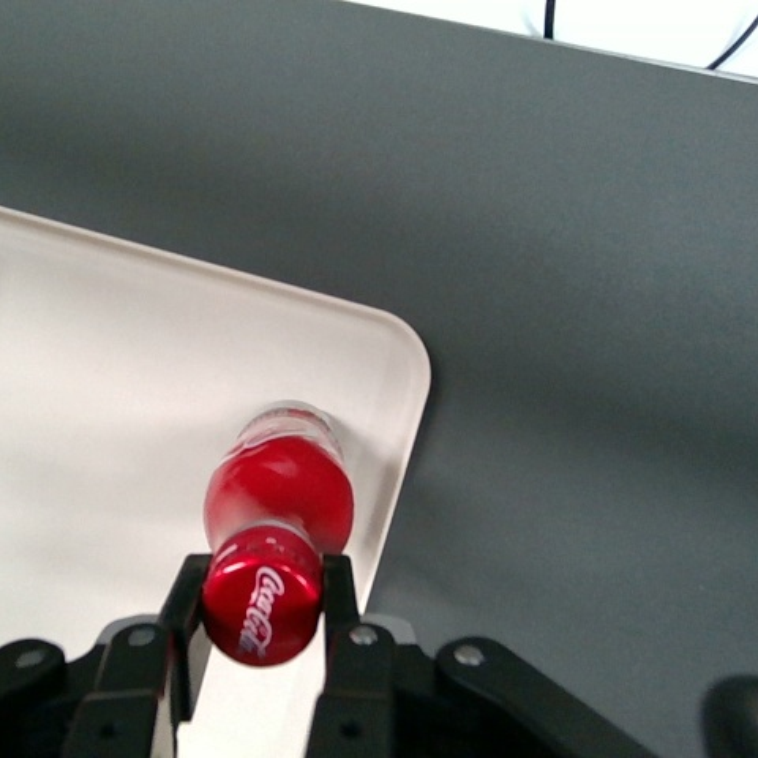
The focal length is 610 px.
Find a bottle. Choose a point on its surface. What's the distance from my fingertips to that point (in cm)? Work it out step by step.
Where the fingertips would meet: pixel (259, 589), depth ~ 15.5 cm
Bottle: pixel (275, 544), depth ~ 13.2 cm
Forward = object depth - fingertip depth = 13.2 - 15.5 = -2.3 cm
Right of the fingertips ~ 0.5 cm
Down from the fingertips ~ -1.8 cm
Straight-line distance = sqrt(forward**2 + right**2 + down**2) = sqrt((-2.3)**2 + 0.5**2 + (-1.8)**2) = 3.0 cm
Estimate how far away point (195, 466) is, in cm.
32.8
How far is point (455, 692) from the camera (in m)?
0.097
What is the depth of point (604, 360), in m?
0.315
